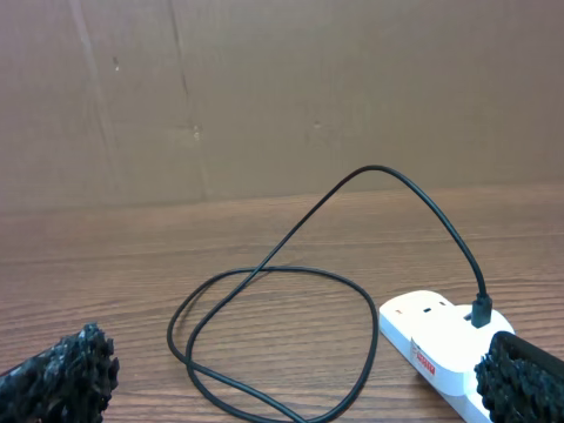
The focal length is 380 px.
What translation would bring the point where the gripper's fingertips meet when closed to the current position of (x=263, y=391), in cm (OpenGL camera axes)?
(-1.9, -10.3, -19.7)

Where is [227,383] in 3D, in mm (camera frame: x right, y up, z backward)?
(-42, -134, -299)

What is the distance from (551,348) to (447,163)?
0.35 metres

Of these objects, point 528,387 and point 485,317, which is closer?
point 528,387

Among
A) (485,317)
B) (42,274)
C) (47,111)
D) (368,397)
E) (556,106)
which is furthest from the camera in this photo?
(47,111)

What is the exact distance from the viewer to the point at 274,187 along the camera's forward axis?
0.62m

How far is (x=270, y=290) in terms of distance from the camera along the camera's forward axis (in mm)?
400

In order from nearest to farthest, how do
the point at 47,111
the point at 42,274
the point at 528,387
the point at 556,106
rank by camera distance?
the point at 528,387
the point at 42,274
the point at 556,106
the point at 47,111

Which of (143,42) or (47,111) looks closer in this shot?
(143,42)

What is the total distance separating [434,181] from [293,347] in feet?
1.28

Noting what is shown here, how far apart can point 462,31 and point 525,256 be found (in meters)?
0.31

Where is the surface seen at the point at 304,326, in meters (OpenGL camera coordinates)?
(0.021, -0.104, -0.348)

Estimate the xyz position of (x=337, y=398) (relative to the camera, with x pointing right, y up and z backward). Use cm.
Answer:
(4.1, -13.7, -27.7)

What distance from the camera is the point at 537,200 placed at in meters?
0.52

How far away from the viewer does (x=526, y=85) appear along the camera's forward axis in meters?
0.52

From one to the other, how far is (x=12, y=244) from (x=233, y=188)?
0.33 meters

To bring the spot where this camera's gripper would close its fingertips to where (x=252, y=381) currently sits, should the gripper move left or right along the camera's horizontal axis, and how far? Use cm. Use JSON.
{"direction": "left", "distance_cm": 2.8}

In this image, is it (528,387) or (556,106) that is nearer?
(528,387)

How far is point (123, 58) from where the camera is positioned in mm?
556

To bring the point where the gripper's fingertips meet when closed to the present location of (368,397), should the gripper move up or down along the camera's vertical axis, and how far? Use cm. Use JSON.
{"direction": "down", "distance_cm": 10.1}

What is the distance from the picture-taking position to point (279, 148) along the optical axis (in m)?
0.59

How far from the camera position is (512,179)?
58.2 centimetres

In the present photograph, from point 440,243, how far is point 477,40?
0.29 m

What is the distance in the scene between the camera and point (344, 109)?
1.838ft

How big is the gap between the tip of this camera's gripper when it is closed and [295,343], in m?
0.25

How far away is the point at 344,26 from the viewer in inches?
20.19

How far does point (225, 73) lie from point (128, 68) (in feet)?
0.46
